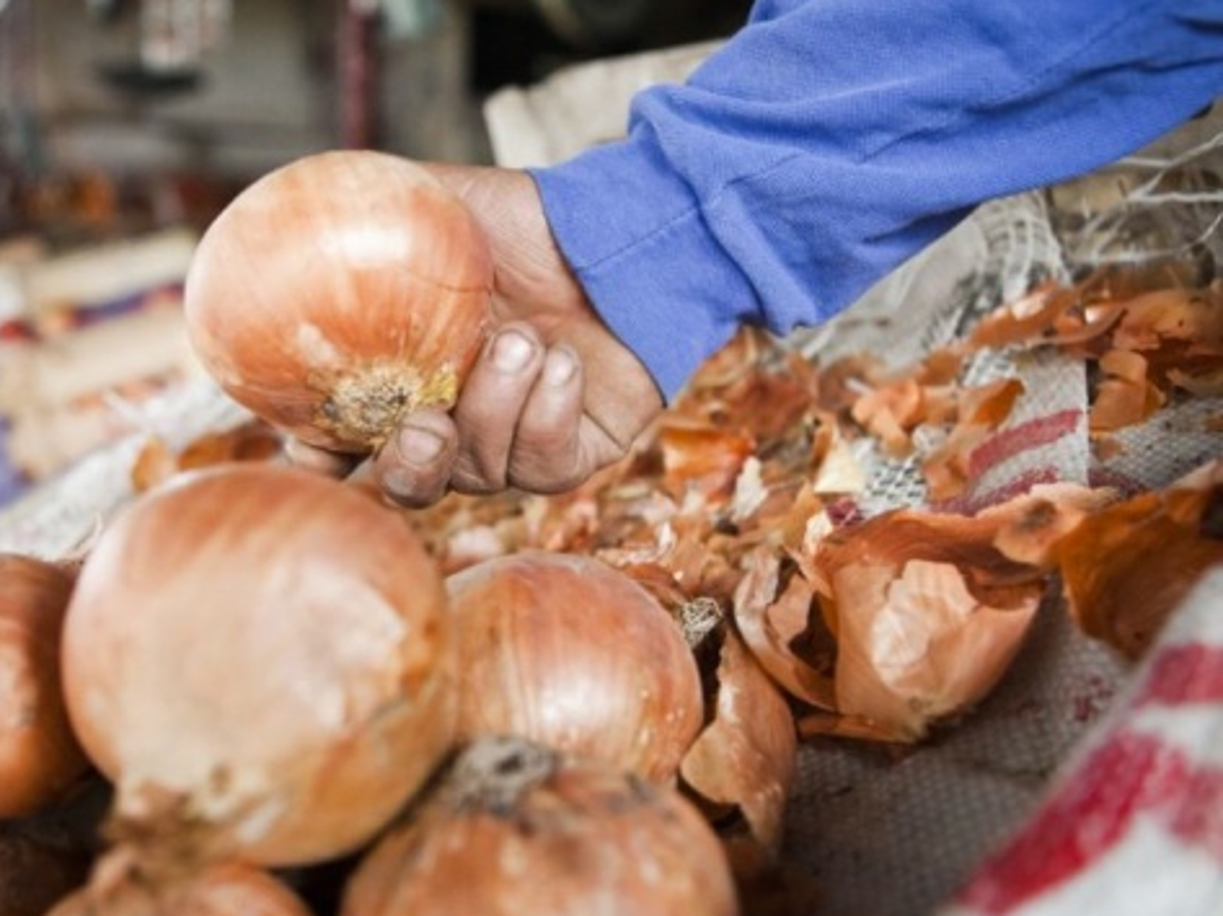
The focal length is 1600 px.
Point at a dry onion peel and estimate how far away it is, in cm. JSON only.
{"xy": [745, 749], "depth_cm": 41.5}
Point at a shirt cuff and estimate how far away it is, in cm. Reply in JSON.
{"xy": [645, 257], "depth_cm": 56.6}
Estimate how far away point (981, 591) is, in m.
0.425
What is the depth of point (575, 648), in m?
0.395
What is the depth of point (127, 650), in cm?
34.2
